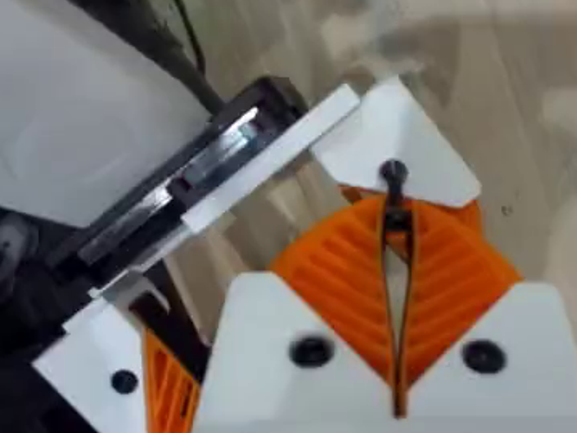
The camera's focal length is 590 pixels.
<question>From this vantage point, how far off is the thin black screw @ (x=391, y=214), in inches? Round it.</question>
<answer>7 inches</answer>
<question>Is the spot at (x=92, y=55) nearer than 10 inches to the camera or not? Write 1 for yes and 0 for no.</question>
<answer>1</answer>
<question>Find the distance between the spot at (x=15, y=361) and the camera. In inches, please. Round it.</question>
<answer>54 inches</answer>
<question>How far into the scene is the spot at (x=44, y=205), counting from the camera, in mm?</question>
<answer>183 millimetres</answer>
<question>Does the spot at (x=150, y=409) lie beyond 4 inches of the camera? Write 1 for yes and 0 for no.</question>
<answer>1</answer>
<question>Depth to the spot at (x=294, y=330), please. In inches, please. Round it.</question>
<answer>6 inches</answer>
